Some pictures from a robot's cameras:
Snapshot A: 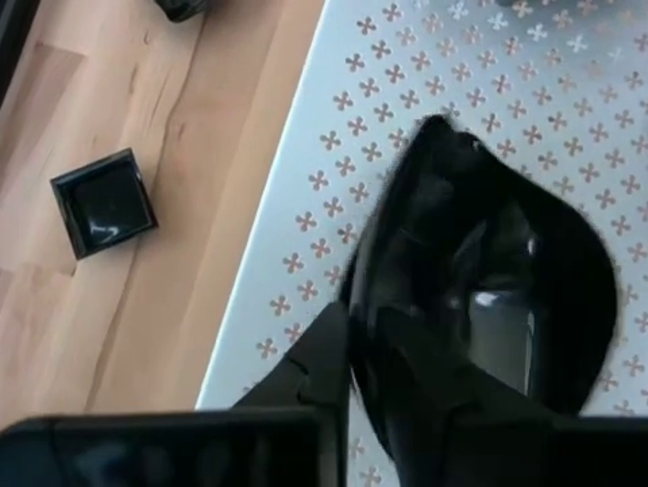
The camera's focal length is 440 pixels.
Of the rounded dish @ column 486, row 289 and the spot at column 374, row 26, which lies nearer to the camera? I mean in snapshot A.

Comparing the rounded dish @ column 486, row 289 and the spot at column 374, row 26, the smaller distance from the camera belongs to the rounded dish @ column 486, row 289.

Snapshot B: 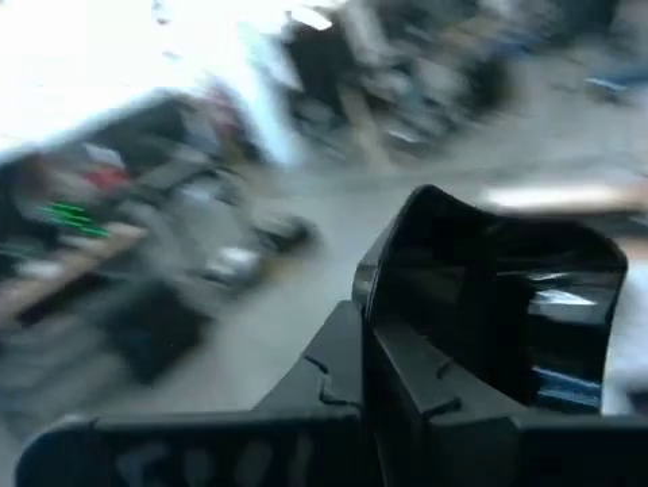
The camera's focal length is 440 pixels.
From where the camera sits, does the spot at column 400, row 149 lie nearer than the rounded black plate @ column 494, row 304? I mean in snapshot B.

No

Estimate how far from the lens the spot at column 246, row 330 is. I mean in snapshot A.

The z-distance from the camera to the spot at column 246, row 330 is 15.8cm.

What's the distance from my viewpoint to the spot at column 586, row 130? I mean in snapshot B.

As far as I can tell, the spot at column 586, row 130 is 325.9cm from the camera.

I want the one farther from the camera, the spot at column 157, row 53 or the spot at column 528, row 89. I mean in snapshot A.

From the camera's viewpoint, the farther of the spot at column 157, row 53 and the spot at column 528, row 89 is the spot at column 157, row 53.

